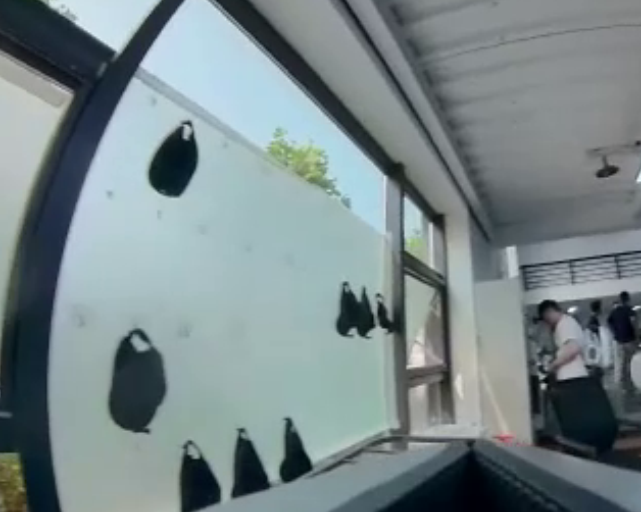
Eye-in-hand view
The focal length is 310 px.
In this image, the depth of the point at column 327, row 58 is roughly one hundred forty-six centimetres.
Along the camera's viewing axis, the point at column 454, row 72 is one hundred sixty-seven centimetres out.
Between the point at column 225, row 315 and the point at column 352, row 382, the more distant from the lens is the point at column 352, row 382.
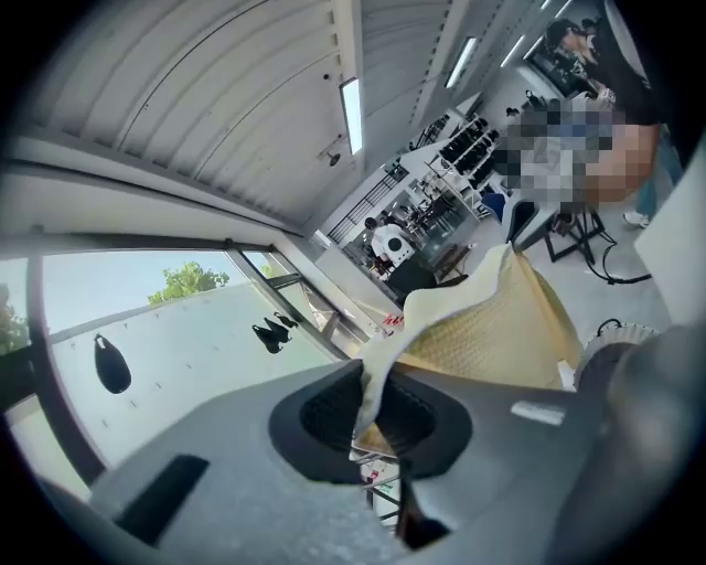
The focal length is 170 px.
In this image, the depth of the point at column 297, row 193 is roughly two hundred forty-two centimetres.
Along the camera's viewing axis, the point at column 284, row 174 is one hundred eighty-five centimetres out.
Between the point at column 482, row 223 and the point at column 236, row 355, the more distant from the lens is the point at column 482, row 223.
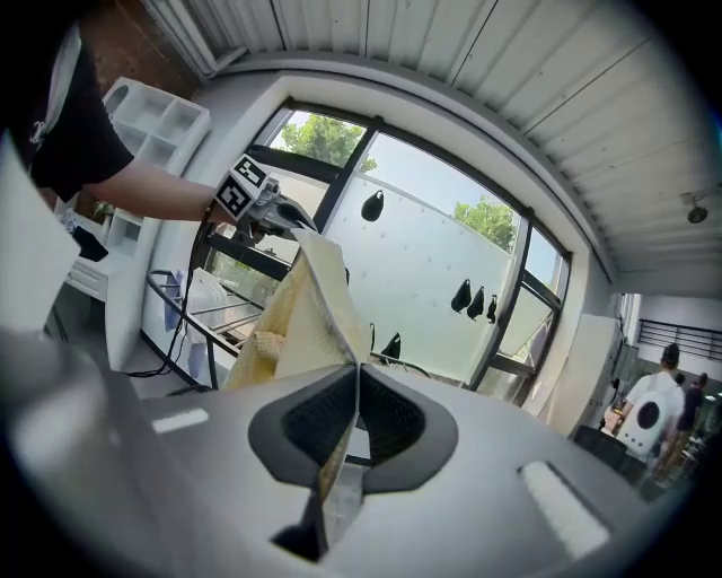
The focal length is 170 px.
In this image, the depth of the point at column 498, row 272 is roughly one hundred twenty-seven centimetres.
Along the camera's viewing axis, the point at column 501, row 259 is one hundred twenty-seven centimetres out.
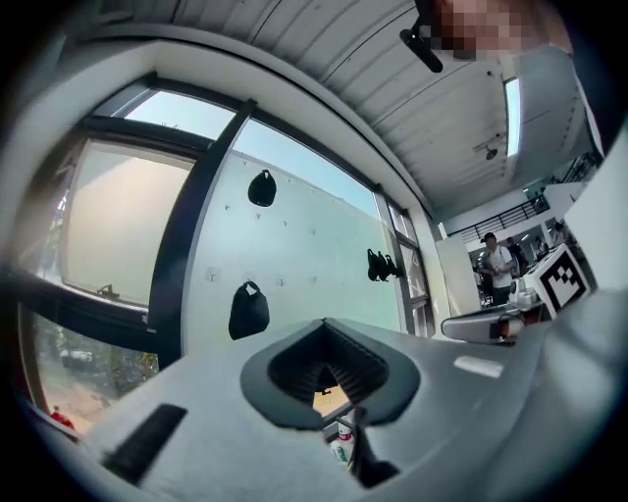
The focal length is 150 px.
In this image, the depth of the point at column 444, row 201 is roughly two hundred fifty centimetres.
Along the camera's viewing axis, the point at column 203, row 167 is forty-eight centimetres out.
